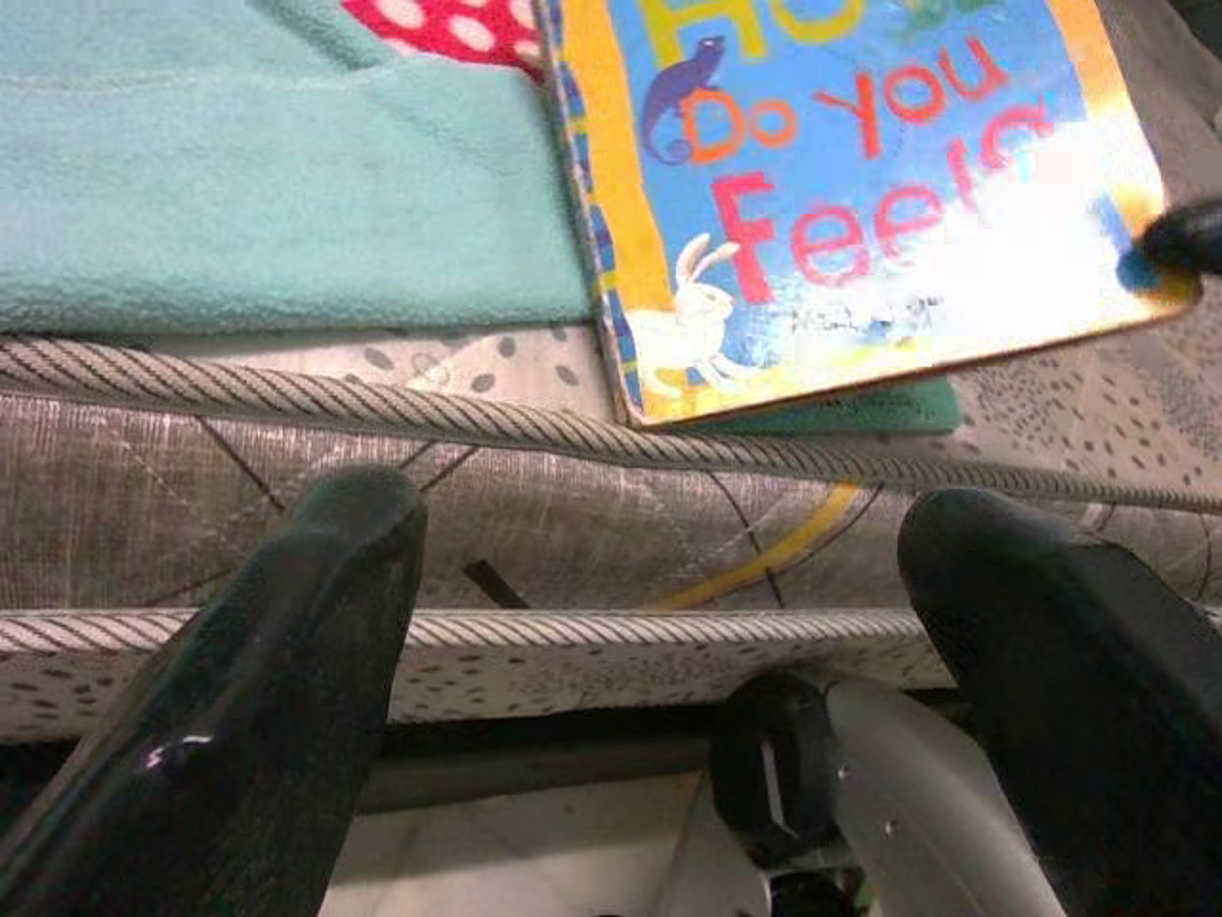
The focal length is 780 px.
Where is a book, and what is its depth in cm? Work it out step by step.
Location: (837, 195)
Edge pixels: (579, 219), (1132, 109)
Apparent size = sqrt((1132 - 579)^2 + (219 - 109)^2) = 564 px
Actual size: about 16.4 cm
Depth = focal length * actual size / apparent size = 780 * 16.4 / 564 = 22.7 cm
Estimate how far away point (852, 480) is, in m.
0.271
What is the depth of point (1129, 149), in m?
0.223
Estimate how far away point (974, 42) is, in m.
0.238
